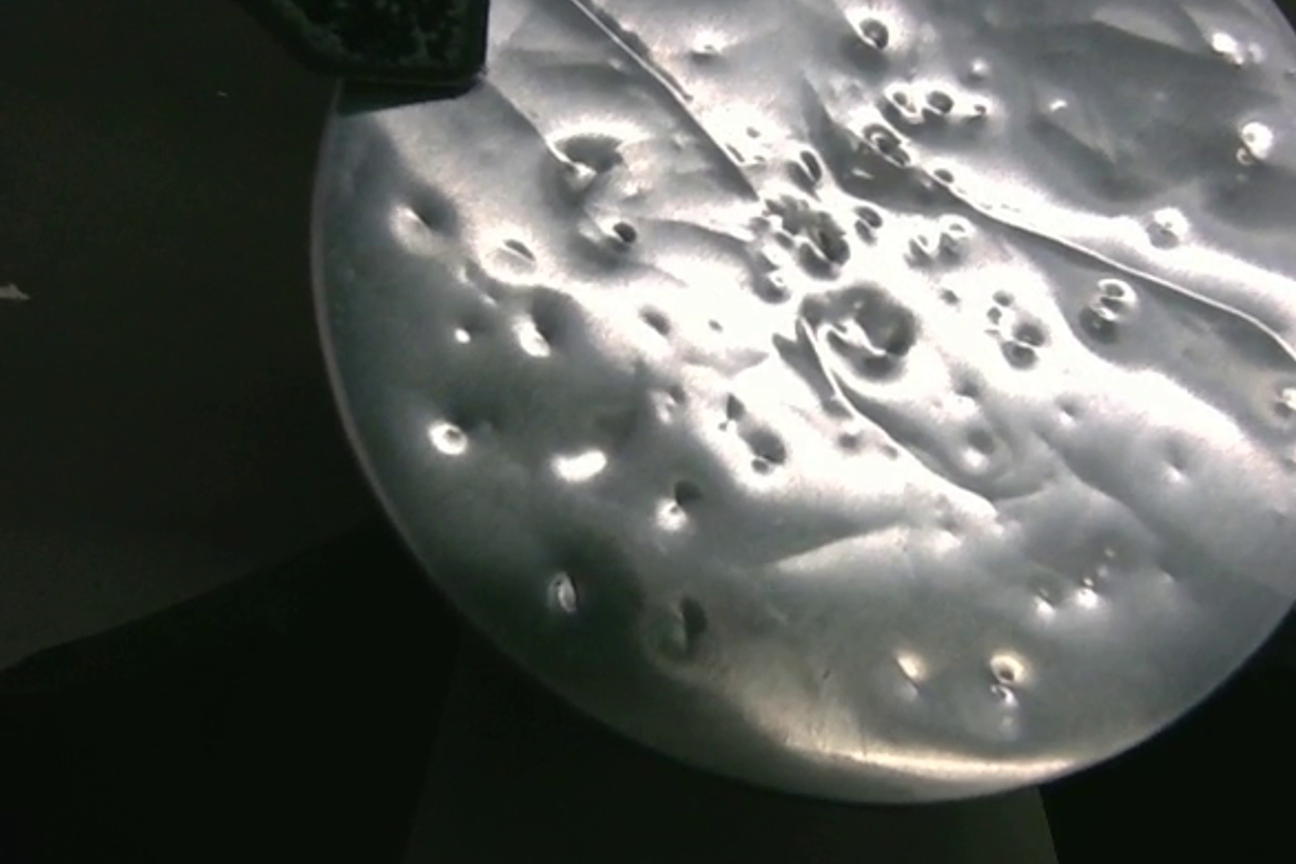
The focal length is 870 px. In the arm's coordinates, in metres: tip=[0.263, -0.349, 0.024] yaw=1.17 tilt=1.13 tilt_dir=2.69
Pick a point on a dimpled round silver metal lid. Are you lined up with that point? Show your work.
Dimpled round silver metal lid: at (854, 353)
Going straight down, the gripper lands at: (725, 500)
Gap right in the picture ≈ 0.000 m
Gap up in the picture ≈ -0.001 m
Picture right, in the arm's axes = (cos(yaw), sin(yaw)) = (cos(1.17), sin(1.17)) = (0.390, 0.921)
Picture up, in the arm's axes = (-sin(yaw), cos(yaw)) = (-0.921, 0.390)
Move = gap right * picture right + gap up * picture up = 0.000 * (0.390, 0.921) + (-0.001) * (-0.921, 0.390) = (0.001, 0.000) m
Target = tip + move = (0.263, -0.349) + (0.001, 0.000) = (0.264, -0.349) m
Distance to move = sqrt(0.001^2 + 0.000^2) = 0.001 m
Lined up (within 0.02 m)? 0.001 < 0.02, so yes
